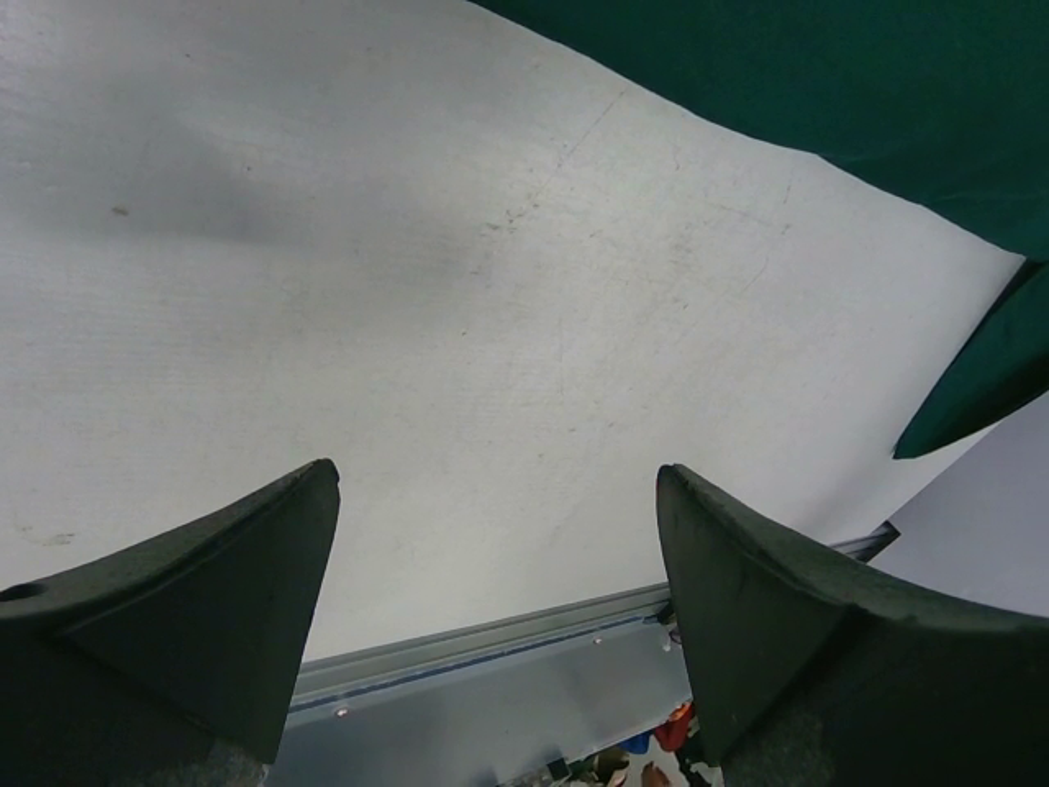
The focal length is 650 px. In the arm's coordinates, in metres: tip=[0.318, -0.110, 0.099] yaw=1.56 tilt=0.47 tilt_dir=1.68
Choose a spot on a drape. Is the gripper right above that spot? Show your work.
Drape: pixel (820, 82)
Going straight down, the gripper lands at: (386, 274)
Offset right in the image ≈ 0.134 m
Offset up in the image ≈ 0.045 m
Image right, in the arm's axes = (cos(yaw), sin(yaw)) = (cos(1.56), sin(1.56)) = (0.011, 1.000)
Image up, in the arm's axes = (-sin(yaw), cos(yaw)) = (-1.000, 0.011)
Move = offset right × image right + offset up × image up = 0.134 × (0.011, 1.000) + 0.045 × (-1.000, 0.011) = (-0.044, 0.134) m
Goal = tip + move = (0.318, -0.110) + (-0.044, 0.134) = (0.274, 0.024) m
Length of the move = √((-0.044)² + 0.134²) = 0.141 m
Lined up (within 0.02 m)? 0.141 ≥ 0.02, so no
